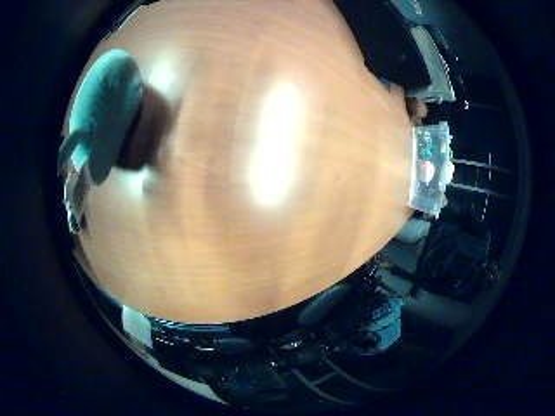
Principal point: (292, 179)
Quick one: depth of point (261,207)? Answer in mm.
155
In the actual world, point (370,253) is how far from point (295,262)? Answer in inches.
12.9
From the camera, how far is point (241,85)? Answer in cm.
12.1
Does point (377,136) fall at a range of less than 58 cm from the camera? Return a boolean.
True
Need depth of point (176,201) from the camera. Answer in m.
0.105
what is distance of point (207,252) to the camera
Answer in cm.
12.6
